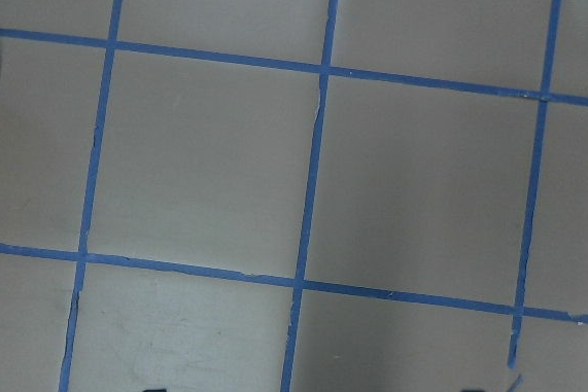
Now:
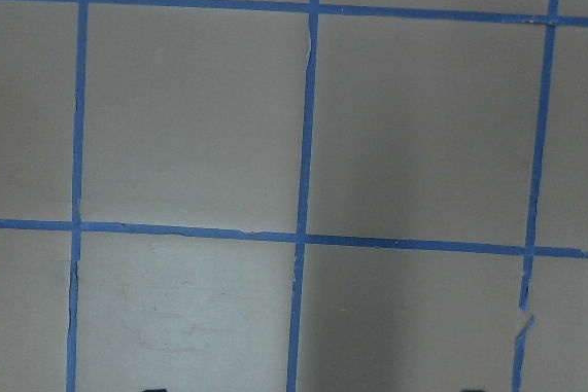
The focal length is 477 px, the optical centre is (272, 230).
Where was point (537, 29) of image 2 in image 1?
[530, 103]
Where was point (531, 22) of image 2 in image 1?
[525, 96]
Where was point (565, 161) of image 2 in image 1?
[554, 227]
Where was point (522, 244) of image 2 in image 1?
[511, 303]
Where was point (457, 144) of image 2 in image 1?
[453, 204]
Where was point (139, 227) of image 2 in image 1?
[143, 263]
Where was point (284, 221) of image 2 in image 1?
[284, 266]
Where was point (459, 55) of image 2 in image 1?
[458, 121]
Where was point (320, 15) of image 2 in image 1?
[330, 77]
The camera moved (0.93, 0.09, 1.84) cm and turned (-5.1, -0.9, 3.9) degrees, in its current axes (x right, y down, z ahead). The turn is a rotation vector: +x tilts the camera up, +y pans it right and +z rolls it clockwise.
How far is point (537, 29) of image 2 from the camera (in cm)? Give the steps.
Same point in image 1: (530, 103)
Lens distortion: small
With the camera's turn undone = (530, 103) rotated by (5.1, 0.9, -3.9) degrees = (537, 37)
Disparity in y = 37 - 29 = 8 px, too small to triangulate
Estimated depth ≈ 48.6 cm
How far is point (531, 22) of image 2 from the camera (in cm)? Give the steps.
Same point in image 1: (525, 96)
Lens distortion: small
With the camera's turn undone = (525, 96) rotated by (5.1, 0.9, -3.9) degrees = (531, 29)
Disparity in y = 29 - 22 = 7 px, too small to triangulate
Estimated depth ≈ 48.6 cm
